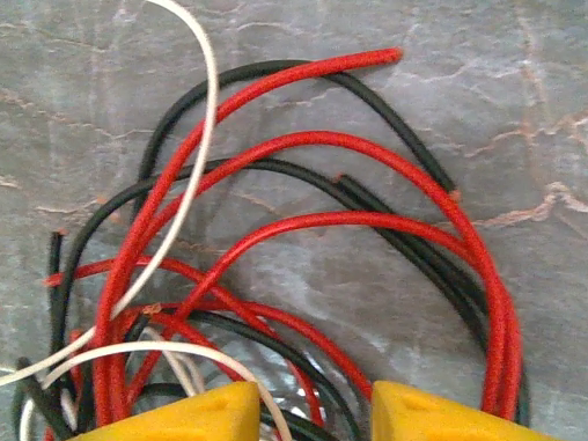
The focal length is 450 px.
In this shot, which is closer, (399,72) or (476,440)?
(476,440)

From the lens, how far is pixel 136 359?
0.466ft

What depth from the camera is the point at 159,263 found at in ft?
0.391

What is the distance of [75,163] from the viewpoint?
143 mm

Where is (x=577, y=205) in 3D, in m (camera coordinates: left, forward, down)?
(-0.063, 0.098, -0.003)

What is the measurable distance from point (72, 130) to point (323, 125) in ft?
0.262

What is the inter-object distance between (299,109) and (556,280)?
0.074 m

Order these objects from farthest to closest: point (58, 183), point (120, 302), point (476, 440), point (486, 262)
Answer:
point (58, 183)
point (120, 302)
point (486, 262)
point (476, 440)

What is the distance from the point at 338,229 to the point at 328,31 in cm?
4.9

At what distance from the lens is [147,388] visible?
0.139 m

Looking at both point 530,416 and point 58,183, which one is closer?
point 530,416

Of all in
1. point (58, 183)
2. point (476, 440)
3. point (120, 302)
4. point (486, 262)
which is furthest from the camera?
point (58, 183)

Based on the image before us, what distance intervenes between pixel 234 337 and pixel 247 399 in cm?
5.1

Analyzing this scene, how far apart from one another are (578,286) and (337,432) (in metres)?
0.073

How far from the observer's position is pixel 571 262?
0.099 m

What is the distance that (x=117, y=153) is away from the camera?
0.450 ft

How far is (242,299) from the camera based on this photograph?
0.129 metres

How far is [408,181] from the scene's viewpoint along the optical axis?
0.360ft

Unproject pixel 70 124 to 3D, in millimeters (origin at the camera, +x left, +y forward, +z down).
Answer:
(68, 142, -29)

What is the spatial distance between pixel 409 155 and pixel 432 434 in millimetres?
64

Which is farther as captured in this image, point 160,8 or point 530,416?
point 160,8

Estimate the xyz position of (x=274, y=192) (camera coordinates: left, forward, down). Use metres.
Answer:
(0.005, 0.122, -0.007)

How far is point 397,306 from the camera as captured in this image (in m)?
0.114
